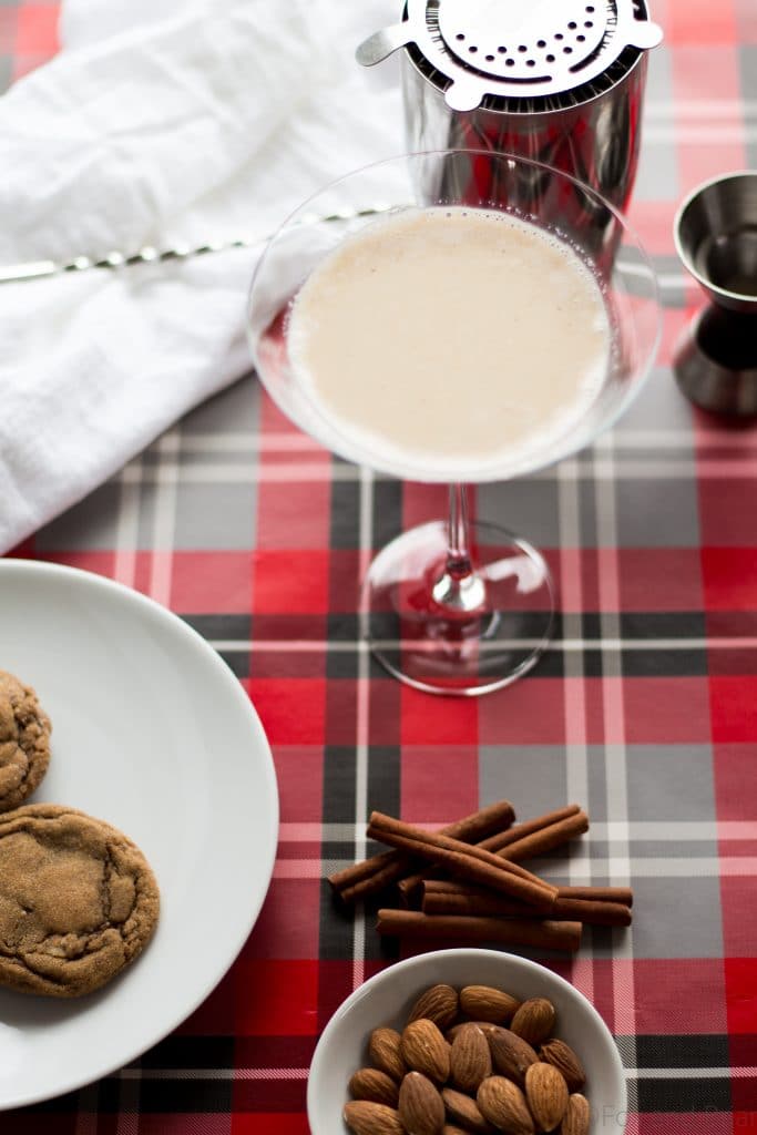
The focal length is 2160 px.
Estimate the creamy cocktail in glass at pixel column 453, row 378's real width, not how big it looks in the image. I'd say 13 cm.
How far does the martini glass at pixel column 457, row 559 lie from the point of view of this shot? Maybe 79 cm.
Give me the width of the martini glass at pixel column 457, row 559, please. It measures about 12 cm.
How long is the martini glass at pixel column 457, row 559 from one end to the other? Best guess, 19 cm.
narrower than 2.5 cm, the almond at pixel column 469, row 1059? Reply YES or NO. YES.
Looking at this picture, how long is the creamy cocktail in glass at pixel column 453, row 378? close to 18 cm
